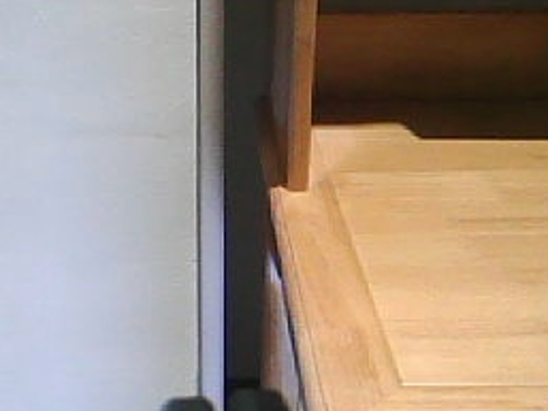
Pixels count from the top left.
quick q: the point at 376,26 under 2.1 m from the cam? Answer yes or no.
yes
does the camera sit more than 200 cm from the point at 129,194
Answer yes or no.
no
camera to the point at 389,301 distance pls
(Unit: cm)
61.6 cm
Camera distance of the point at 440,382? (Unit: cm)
54.0 cm
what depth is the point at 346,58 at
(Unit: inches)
38.0 in
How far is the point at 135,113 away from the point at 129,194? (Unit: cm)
6.3 cm
